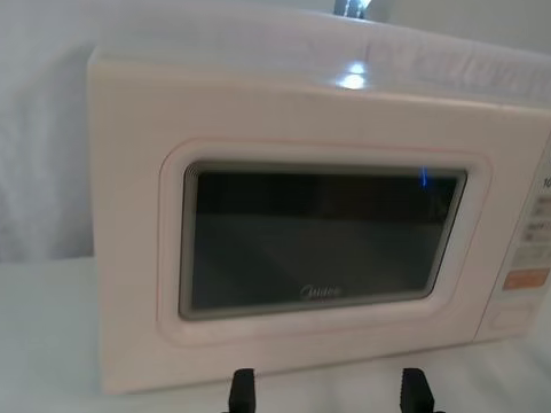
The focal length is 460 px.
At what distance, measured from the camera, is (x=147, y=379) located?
0.341 metres

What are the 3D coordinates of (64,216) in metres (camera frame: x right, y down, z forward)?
(-0.263, 0.013, 0.581)

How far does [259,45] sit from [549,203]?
0.396 metres

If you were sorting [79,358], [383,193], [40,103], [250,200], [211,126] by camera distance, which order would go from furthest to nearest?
1. [40,103]
2. [79,358]
3. [383,193]
4. [250,200]
5. [211,126]

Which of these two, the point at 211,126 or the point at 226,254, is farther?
the point at 226,254

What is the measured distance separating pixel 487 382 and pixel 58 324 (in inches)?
16.04

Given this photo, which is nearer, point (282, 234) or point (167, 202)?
point (167, 202)

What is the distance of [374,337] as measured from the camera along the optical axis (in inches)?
15.84

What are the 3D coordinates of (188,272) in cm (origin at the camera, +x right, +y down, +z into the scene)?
(-6.0, 4.6, 31.8)

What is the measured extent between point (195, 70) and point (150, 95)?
0.030m

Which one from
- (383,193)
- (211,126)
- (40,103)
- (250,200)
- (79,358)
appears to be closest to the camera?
(211,126)

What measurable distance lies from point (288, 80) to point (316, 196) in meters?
0.085

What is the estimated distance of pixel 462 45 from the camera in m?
0.731

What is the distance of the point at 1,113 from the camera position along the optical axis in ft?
1.706

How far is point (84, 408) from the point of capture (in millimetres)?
339

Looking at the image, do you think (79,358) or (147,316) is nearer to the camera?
(147,316)

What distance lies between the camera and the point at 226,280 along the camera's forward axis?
0.333 metres

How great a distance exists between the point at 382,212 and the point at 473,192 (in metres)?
0.084

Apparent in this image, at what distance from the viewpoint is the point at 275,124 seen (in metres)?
0.289

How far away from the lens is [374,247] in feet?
1.203

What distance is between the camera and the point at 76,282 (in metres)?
0.494

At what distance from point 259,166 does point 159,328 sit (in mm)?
137

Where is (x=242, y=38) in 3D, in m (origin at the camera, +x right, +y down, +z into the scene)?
(-0.042, -0.213, 0.591)
